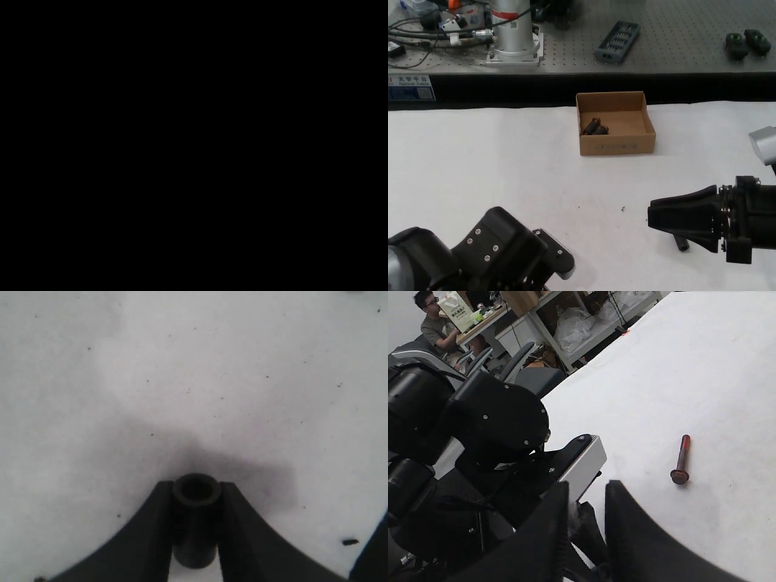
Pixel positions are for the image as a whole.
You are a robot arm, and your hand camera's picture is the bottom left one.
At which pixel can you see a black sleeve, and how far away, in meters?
(195, 524), 0.103 meters

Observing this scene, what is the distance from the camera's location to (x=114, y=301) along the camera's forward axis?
11.8 cm

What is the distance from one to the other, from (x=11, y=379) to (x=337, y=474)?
144mm

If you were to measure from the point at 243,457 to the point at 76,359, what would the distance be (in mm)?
79

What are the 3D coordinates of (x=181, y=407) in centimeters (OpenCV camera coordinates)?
(-0.5, -0.7, 12.4)

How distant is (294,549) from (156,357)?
8.5 cm

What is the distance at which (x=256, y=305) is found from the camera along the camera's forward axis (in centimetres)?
13.5

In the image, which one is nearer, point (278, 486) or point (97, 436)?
point (97, 436)

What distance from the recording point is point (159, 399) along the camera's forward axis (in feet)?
0.399

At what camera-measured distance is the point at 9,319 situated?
0.107 m

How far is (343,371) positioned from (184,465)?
0.092m

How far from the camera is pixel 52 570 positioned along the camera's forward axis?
0.109 m

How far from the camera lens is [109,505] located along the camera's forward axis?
4.53 inches

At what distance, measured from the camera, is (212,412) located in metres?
0.128

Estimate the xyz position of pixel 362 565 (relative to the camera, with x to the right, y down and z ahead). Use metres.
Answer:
(0.081, 0.069, 0.146)

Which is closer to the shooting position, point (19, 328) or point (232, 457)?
point (19, 328)

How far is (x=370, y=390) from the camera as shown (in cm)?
15.1

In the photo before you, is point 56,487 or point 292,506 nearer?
point 56,487
